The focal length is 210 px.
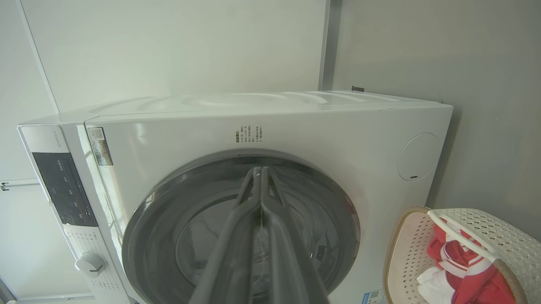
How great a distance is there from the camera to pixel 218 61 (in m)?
0.85

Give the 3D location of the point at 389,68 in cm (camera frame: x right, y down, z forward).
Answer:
(36.8, -31.2, 64.0)

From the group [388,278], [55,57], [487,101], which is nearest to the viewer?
[487,101]

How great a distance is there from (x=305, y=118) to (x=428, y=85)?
37.3 cm

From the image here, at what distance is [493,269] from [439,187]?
0.23 metres

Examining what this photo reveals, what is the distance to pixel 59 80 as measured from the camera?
782mm

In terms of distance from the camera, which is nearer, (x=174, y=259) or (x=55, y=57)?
(x=174, y=259)

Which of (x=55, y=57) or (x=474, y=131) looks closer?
(x=474, y=131)

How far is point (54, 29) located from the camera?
71.6 cm

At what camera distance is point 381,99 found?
21.07 inches

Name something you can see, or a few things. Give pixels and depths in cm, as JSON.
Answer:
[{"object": "pale wall", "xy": [168, 50], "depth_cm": 81.0}]

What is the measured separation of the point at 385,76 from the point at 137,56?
2.980 feet

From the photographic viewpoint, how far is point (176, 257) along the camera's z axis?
451mm

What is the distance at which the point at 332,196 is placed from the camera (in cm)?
42.2

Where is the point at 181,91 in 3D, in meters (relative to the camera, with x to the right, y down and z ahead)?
(-0.373, -0.325, 0.875)

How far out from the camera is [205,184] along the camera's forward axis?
1.255 feet

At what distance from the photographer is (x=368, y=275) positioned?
565 mm

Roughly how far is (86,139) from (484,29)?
755 millimetres
